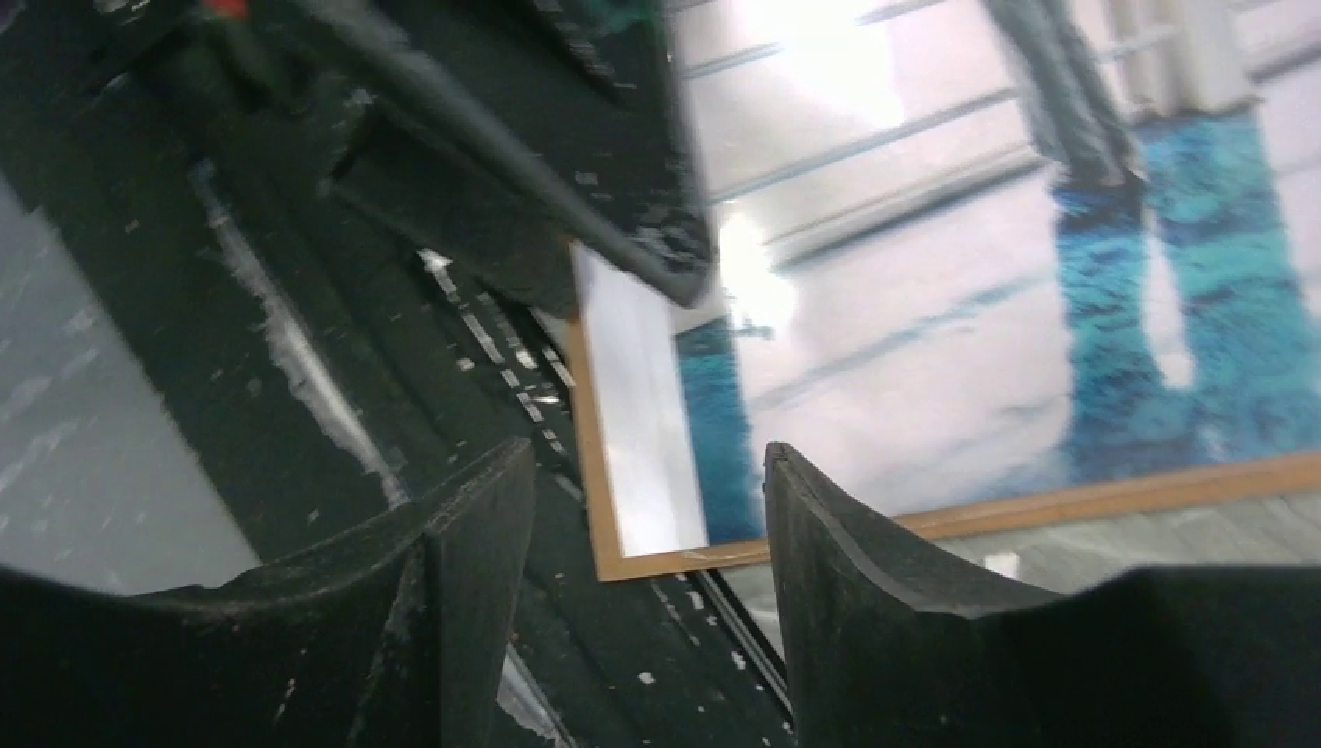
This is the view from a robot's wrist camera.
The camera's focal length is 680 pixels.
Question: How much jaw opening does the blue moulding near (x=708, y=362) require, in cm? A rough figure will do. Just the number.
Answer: 2

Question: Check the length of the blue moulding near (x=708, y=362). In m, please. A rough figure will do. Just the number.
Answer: 0.07

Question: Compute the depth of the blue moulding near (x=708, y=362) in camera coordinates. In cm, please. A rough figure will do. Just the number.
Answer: 21

